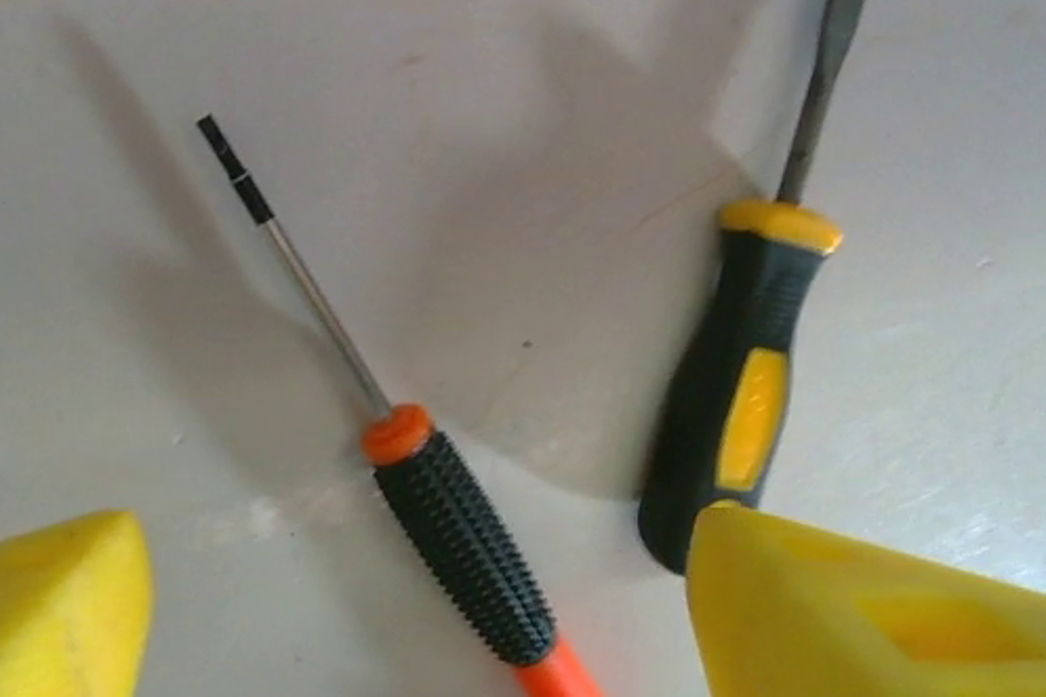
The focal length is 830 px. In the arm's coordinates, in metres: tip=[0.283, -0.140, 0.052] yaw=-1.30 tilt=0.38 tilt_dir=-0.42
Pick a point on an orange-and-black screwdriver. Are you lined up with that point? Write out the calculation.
Orange-and-black screwdriver: pixel (461, 535)
Spot straight below the gripper: (370, 457)
Offset right in the picture ≈ 0.013 m
Offset up in the picture ≈ -0.014 m
Picture right, in the arm's axes = (cos(yaw), sin(yaw)) = (cos(-1.30), sin(-1.30)) = (0.267, -0.964)
Picture up, in the arm's axes = (-sin(yaw), cos(yaw)) = (0.964, 0.267)
Move = offset right · picture right + offset up · picture up = 0.013 · (0.267, -0.964) + (-0.014) · (0.964, 0.267) = (-0.010, -0.016) m
New position = tip + move = (0.283, -0.140) + (-0.010, -0.016) = (0.273, -0.156) m
Length of the move = √((-0.010)² + (-0.016)²) = 0.019 m
Lined up (within 0.02 m)? 0.019 < 0.02, so yes
